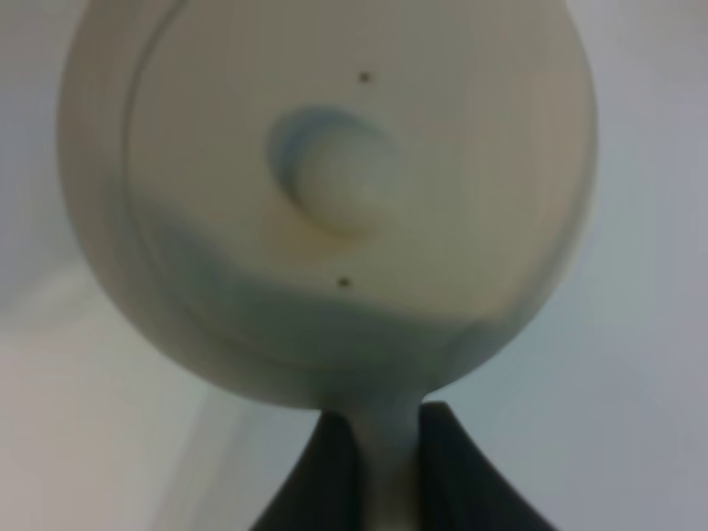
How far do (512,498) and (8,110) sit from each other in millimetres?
147

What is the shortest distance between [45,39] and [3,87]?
15 millimetres

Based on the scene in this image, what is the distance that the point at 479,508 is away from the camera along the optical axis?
0.271 ft

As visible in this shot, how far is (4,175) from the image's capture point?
0.175 m

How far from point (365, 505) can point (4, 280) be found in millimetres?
138

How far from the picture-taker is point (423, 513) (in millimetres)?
107

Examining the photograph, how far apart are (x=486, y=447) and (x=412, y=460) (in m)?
0.166

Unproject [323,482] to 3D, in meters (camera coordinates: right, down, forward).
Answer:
(-0.004, 0.029, 0.090)

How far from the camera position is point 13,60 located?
6.23 inches

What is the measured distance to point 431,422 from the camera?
106 mm

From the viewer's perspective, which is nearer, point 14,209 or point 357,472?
point 357,472

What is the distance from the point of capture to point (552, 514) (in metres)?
0.278

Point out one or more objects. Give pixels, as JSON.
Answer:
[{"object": "brown teapot", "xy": [333, 188]}]

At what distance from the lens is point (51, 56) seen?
163 mm

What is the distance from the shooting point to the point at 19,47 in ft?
0.515

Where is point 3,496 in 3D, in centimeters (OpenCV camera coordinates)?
(-12.0, 7.8, 23.1)
